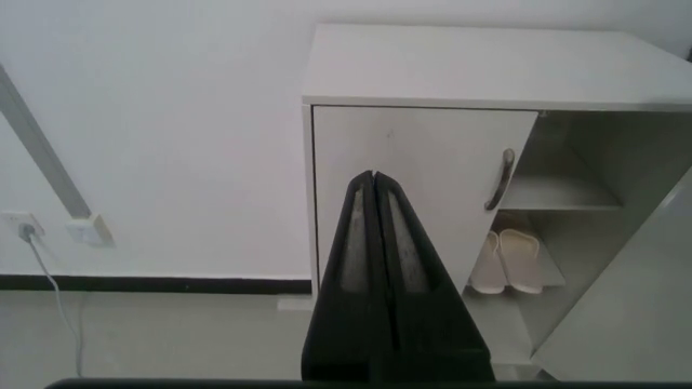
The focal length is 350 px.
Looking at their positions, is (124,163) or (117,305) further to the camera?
(117,305)

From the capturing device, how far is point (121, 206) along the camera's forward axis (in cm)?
89.6

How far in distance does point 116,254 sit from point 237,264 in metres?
0.342

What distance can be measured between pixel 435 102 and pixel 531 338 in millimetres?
776

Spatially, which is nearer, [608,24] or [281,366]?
[608,24]

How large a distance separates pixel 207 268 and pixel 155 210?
246mm

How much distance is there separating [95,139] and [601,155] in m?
1.032

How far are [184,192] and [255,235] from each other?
8.33 inches

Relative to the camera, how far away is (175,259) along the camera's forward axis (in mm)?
1036

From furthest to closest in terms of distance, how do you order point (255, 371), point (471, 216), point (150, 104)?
point (255, 371) > point (150, 104) > point (471, 216)

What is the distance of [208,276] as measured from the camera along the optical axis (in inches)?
42.55

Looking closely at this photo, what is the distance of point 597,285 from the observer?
2.143 feet

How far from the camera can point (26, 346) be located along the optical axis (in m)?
1.011

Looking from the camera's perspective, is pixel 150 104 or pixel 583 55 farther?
pixel 150 104

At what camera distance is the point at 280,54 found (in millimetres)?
655

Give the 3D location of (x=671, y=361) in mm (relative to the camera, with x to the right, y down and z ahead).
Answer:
(579, 287, 631)

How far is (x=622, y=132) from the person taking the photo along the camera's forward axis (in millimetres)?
621

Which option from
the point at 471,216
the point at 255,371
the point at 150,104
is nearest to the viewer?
the point at 471,216

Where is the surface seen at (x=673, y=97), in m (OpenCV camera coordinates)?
(0.384, -0.119, 0.416)

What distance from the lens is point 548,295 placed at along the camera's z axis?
2.702 ft

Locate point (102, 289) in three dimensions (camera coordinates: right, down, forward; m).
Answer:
(-0.759, 0.280, 1.110)

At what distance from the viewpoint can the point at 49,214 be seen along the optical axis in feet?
3.001

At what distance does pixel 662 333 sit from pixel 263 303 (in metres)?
0.950
